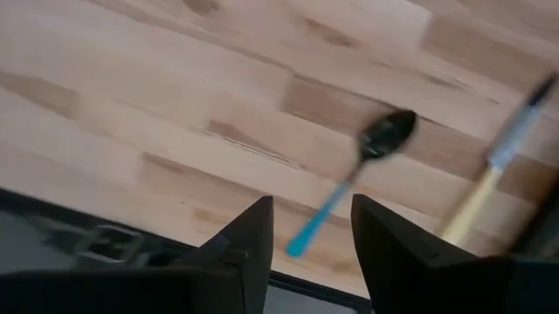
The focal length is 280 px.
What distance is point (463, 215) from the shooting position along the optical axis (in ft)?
1.02

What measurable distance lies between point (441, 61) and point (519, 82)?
0.08 meters

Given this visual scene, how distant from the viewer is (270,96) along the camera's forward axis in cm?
27.6

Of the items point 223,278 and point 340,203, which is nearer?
point 223,278

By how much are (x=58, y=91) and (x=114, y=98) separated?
0.06 meters

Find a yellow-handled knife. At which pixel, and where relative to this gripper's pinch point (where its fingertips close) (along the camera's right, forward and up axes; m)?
[498,170], offset (0.215, 0.187, 0.006)

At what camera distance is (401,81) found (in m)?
0.27

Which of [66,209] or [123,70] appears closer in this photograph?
[123,70]

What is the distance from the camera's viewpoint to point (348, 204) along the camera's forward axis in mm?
311

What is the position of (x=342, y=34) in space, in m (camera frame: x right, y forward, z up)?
(0.055, 0.259, 0.114)

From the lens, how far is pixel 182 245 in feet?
1.07

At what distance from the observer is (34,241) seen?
0.32m

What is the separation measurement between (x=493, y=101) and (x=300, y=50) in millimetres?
197

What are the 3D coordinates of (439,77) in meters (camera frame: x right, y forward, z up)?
(0.150, 0.270, 0.078)

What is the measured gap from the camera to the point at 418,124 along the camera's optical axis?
11.17 inches

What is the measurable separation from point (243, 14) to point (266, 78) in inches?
2.36

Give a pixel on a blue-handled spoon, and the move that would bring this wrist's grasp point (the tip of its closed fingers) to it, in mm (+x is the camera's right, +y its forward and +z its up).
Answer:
[350, 178], offset (61, 192, -3)

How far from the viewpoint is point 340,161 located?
296mm

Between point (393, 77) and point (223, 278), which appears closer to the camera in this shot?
point (223, 278)
